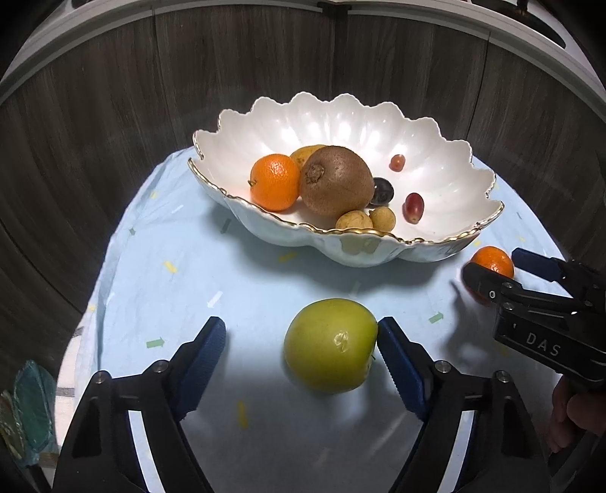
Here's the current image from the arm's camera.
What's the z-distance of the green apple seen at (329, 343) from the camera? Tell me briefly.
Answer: 9.1cm from the camera.
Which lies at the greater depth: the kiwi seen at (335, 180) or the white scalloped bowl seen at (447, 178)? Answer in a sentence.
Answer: I think the white scalloped bowl.
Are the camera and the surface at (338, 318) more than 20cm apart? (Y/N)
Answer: N
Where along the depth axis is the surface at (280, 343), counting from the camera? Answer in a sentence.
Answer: It's about 13.1cm away.
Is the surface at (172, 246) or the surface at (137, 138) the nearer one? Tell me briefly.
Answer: Looks like the surface at (172, 246).
